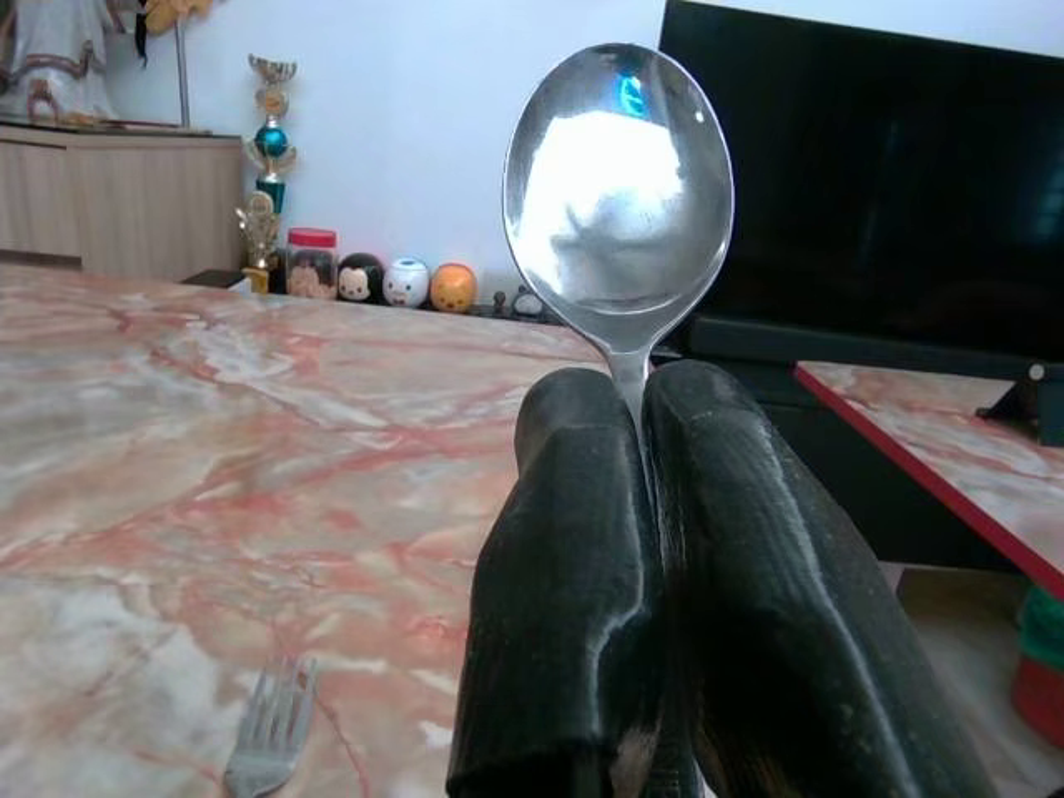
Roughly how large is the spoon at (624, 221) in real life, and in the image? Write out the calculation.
Actual span ≈ 4.2 cm
Endpoints: (507, 155), (717, 273)
Span in the image = √((717 − 507)² + (273 − 155)²) = 241 px
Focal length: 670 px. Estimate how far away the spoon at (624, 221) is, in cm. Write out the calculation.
Distance = focal length × actual span ÷ span in the image = 670 × 4.2 ÷ 241 = 11.7 cm
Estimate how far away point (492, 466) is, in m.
0.486
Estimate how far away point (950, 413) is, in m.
0.733
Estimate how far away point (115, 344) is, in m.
0.628
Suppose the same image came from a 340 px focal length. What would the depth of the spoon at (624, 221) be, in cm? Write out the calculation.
Distance = focal length × actual span ÷ span in the image = 340 × 4.2 ÷ 241 = 5.9 cm
